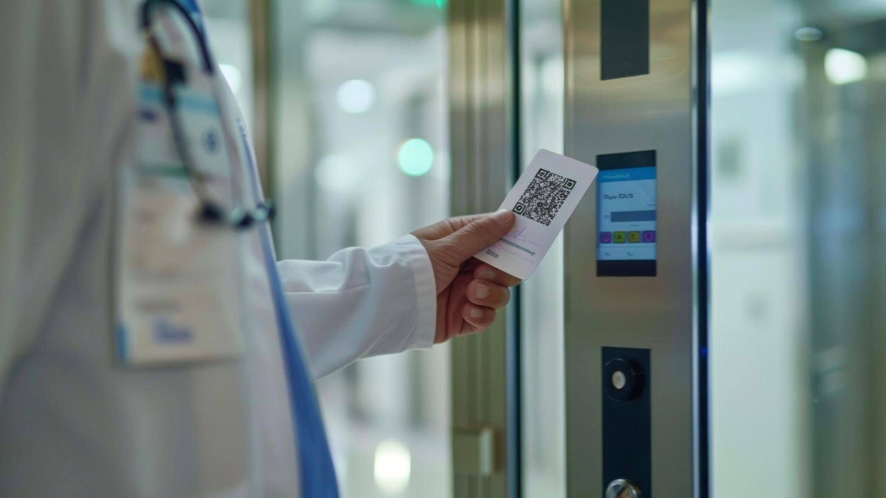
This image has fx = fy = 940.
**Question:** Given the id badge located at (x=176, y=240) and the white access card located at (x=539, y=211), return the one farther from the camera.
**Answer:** The white access card.

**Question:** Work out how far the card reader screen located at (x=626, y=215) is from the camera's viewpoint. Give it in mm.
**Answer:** 641mm.

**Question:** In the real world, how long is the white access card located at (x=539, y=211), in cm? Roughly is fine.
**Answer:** 9cm.

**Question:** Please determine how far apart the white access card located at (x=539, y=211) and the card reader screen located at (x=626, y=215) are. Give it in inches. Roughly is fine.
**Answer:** 3in.

